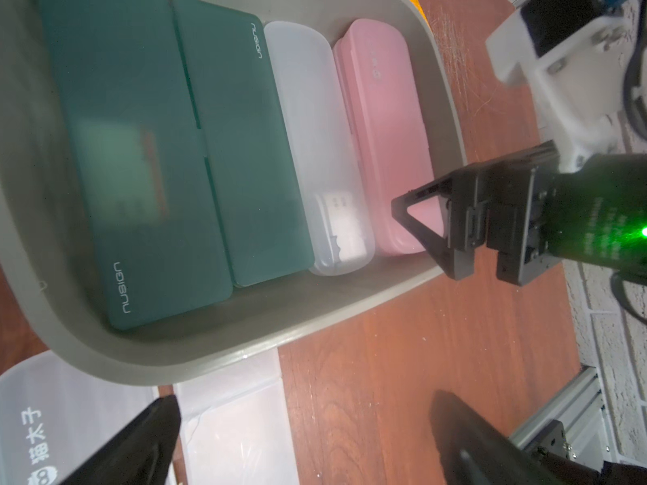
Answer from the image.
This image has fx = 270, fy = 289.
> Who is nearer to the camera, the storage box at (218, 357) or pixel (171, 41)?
the storage box at (218, 357)
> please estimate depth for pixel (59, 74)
0.145m
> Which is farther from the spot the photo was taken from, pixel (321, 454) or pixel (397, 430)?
pixel (397, 430)
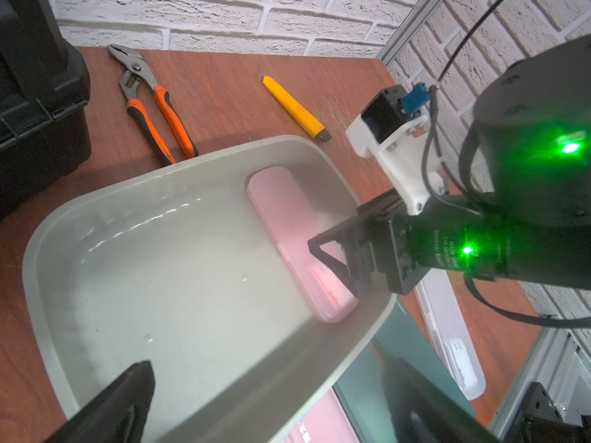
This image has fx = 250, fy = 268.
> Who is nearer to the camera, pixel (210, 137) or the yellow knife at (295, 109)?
pixel (210, 137)
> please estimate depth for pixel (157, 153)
0.299m
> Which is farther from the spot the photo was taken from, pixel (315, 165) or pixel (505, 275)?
pixel (315, 165)
